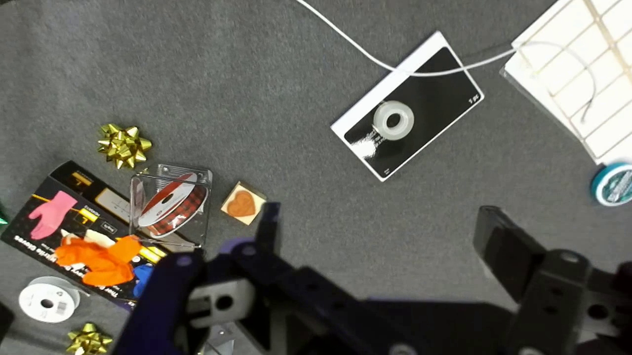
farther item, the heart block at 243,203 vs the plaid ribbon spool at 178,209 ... heart block
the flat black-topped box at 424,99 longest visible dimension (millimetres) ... 194
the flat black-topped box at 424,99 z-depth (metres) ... 0.517
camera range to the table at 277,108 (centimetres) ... 51.7
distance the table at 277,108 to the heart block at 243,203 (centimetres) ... 15.2
